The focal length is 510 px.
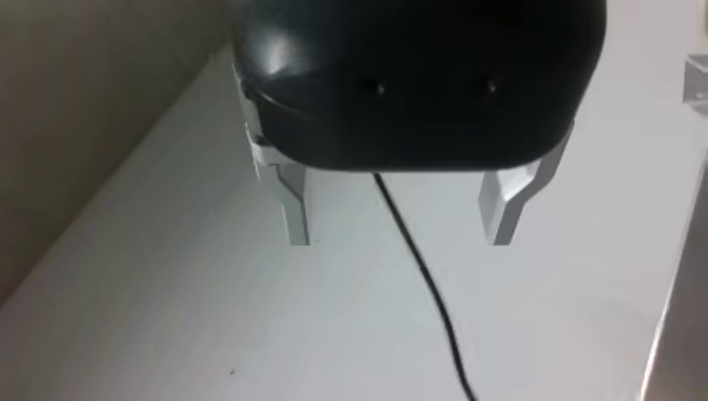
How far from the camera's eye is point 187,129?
1.995m

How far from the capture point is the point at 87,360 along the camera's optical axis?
57.25 inches

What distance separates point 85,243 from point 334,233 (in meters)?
1.038

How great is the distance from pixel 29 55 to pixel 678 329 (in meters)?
1.947

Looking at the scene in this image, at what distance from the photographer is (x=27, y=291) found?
1791mm

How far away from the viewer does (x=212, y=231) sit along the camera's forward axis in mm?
1555

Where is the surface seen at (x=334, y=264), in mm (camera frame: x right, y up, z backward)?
(-62, -121, -1260)

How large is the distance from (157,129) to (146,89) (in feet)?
0.568

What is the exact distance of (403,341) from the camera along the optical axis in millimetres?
1052

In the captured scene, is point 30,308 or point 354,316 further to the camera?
point 30,308

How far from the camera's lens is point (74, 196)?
6.214 feet

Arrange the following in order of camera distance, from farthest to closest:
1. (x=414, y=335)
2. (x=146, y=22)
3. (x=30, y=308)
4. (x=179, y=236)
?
(x=146, y=22)
(x=30, y=308)
(x=179, y=236)
(x=414, y=335)

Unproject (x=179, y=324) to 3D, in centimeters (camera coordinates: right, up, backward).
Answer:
(-49.0, -29.6, -138.4)

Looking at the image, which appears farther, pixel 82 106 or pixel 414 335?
pixel 82 106

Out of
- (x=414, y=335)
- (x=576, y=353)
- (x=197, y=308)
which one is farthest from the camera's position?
(x=197, y=308)

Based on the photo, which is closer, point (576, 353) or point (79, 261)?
point (576, 353)

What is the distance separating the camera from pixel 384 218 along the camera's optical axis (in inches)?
49.95

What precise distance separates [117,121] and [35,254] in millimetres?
570

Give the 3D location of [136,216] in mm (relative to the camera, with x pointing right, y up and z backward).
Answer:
(-783, 0, -1782)

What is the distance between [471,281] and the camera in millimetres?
982

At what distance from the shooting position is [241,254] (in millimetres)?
1437

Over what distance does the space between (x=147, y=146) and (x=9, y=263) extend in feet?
2.114

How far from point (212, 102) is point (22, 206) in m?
0.766
